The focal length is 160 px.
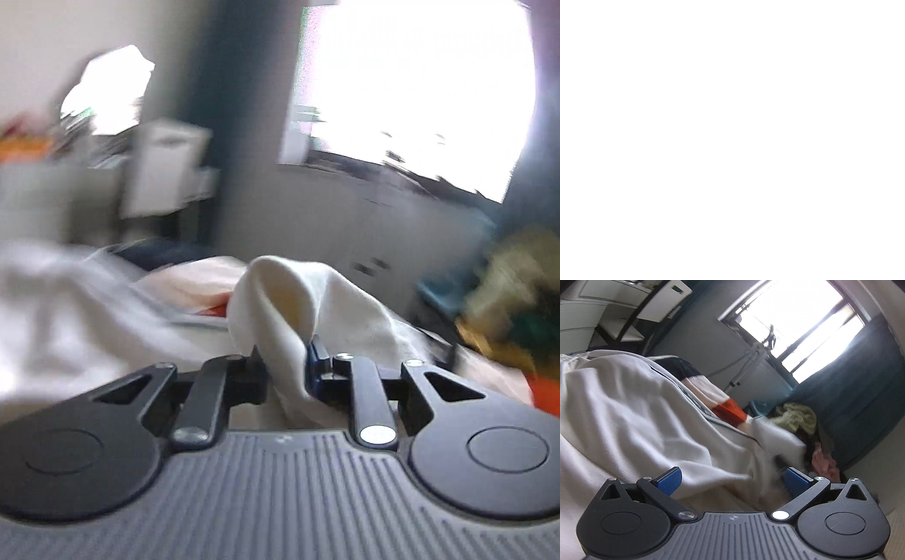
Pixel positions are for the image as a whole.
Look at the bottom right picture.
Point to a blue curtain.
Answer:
[862, 400]

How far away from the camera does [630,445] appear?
17.4cm

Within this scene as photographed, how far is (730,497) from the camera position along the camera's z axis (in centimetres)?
25.4

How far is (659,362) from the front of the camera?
36.8 centimetres

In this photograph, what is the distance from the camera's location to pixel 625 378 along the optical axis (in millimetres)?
208

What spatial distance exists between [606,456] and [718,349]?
5.260 feet

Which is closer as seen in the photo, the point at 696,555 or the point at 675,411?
the point at 696,555

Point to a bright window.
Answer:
(797, 323)

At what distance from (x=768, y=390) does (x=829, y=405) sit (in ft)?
2.28

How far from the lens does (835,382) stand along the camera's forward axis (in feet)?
4.53

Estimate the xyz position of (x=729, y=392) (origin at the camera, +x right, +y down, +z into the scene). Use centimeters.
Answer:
(-4.7, -38.1, 160.7)

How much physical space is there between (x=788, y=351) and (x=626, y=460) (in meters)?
1.80

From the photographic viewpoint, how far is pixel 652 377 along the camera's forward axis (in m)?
0.25

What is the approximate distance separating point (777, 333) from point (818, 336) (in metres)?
0.48

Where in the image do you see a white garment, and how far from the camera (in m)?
(631, 413), 0.203 m

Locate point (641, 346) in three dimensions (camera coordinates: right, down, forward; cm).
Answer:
(-80.9, -72.2, 108.6)

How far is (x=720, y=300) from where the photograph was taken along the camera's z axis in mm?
1293

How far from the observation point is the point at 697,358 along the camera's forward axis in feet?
5.06

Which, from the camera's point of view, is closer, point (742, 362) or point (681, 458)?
point (681, 458)

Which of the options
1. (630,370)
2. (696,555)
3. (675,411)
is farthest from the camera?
(675,411)
